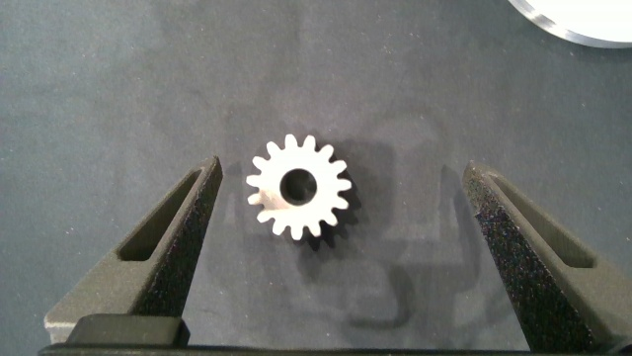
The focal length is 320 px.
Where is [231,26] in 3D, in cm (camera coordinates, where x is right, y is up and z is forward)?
(-3.9, 7.0, 14.8)

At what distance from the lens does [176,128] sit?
151 mm

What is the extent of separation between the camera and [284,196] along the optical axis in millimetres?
136

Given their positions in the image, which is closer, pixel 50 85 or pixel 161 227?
pixel 161 227

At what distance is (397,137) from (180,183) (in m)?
0.098

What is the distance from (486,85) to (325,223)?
101 millimetres

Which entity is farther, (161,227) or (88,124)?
(88,124)

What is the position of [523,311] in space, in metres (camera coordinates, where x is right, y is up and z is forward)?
(0.057, -0.037, 0.087)

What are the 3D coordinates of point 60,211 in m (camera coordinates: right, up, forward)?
(-0.124, -0.016, 0.154)

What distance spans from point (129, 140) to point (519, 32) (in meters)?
0.192

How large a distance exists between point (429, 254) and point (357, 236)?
3.6cm

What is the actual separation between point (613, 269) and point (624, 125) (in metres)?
0.118

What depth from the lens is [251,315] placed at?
15.8 cm

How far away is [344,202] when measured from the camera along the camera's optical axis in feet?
0.429

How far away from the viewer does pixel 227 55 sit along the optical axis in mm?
149

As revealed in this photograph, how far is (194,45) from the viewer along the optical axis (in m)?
0.149

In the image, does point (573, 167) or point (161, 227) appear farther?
point (573, 167)

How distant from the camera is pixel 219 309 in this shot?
0.517 feet

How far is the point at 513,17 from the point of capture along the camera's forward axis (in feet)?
0.489

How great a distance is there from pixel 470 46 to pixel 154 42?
148mm

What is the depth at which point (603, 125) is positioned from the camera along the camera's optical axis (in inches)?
6.00
